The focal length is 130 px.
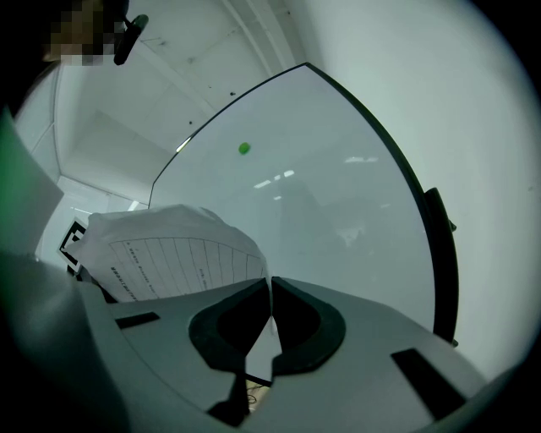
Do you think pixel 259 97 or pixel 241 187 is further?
pixel 259 97

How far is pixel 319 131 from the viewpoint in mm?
214

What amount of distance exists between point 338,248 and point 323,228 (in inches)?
1.37

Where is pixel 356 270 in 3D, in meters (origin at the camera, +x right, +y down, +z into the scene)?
(0.112, 0.072, 0.145)

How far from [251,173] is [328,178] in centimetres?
15.8

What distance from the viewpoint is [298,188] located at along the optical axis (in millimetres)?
209

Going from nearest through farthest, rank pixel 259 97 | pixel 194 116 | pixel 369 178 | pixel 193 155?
pixel 369 178 < pixel 259 97 < pixel 193 155 < pixel 194 116

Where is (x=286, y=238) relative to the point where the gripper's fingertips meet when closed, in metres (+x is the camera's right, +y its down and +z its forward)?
(0.030, -0.018, 0.093)

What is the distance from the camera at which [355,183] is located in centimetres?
16.8

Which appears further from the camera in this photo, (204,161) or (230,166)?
(204,161)

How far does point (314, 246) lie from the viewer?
0.178 meters

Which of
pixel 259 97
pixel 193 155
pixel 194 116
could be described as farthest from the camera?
pixel 194 116

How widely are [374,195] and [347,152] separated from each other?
0.277 ft

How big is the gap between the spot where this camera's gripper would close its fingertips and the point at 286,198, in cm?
14.1

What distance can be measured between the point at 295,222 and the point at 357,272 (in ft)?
0.375

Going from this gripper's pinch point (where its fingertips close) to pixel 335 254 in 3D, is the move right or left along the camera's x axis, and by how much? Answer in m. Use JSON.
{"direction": "right", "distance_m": 0.094}

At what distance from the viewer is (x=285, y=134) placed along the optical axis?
9.81 inches

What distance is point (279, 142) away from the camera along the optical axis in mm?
251

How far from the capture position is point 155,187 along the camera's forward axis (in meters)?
0.698

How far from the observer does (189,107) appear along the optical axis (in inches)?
66.48

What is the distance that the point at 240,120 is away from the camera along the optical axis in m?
0.347

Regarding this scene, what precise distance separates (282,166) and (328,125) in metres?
0.124

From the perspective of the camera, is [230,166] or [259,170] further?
[230,166]

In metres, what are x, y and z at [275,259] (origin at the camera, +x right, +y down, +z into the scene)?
(0.005, 0.070, 0.201)

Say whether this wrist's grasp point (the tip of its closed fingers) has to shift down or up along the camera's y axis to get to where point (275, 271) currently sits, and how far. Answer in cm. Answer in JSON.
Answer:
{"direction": "down", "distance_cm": 3.7}

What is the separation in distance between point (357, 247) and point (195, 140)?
2.300ft

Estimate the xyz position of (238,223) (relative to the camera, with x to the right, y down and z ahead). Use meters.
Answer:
(-0.067, 0.016, 0.252)
